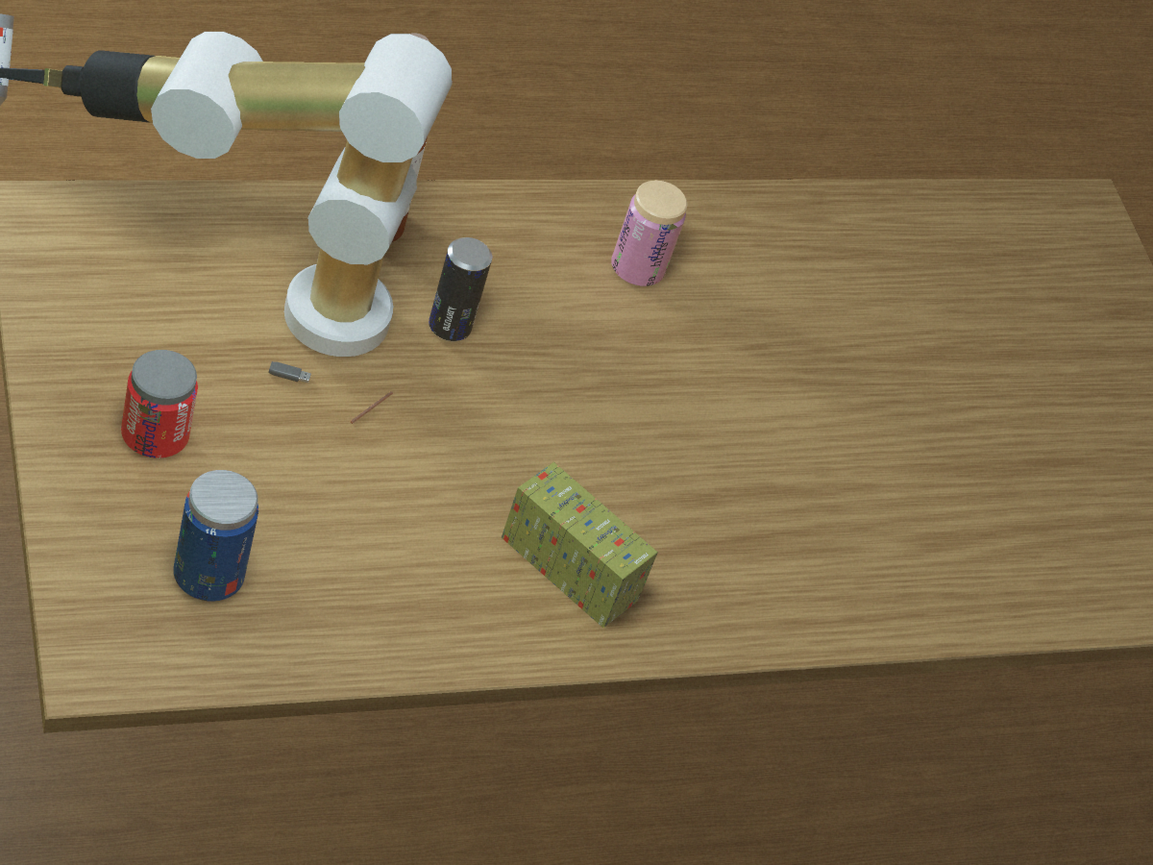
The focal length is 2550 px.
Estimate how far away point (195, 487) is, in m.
2.666
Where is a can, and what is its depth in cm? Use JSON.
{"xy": [460, 288], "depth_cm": 299.7}
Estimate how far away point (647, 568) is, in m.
2.823
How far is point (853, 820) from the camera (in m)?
3.826
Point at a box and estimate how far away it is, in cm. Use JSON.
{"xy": [578, 544], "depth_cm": 280.2}
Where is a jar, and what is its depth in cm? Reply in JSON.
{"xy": [650, 233], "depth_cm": 312.7}
